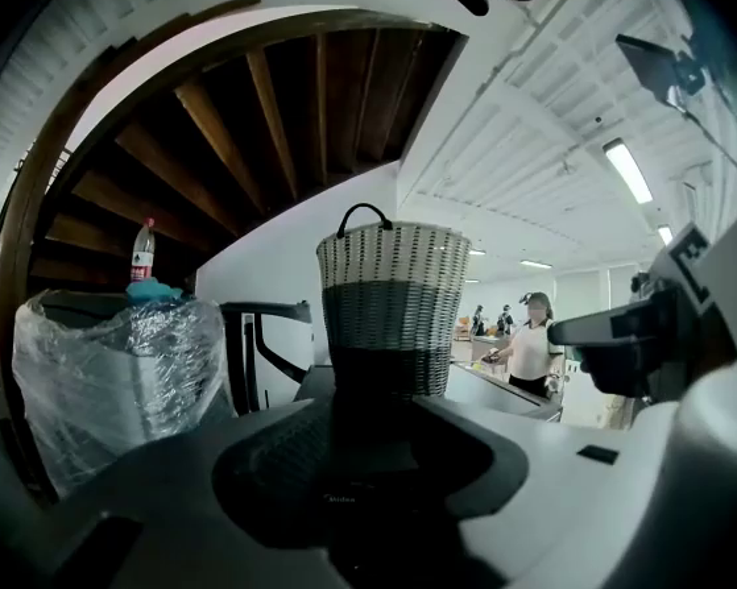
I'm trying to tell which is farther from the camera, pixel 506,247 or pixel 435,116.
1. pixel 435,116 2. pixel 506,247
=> 2. pixel 506,247
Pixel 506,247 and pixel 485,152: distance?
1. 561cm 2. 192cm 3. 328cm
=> 3. 328cm
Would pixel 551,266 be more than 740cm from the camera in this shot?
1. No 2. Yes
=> 1. No
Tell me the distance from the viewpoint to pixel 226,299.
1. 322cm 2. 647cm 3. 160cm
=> 3. 160cm
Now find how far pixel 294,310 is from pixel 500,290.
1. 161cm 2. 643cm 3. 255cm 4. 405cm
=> 2. 643cm
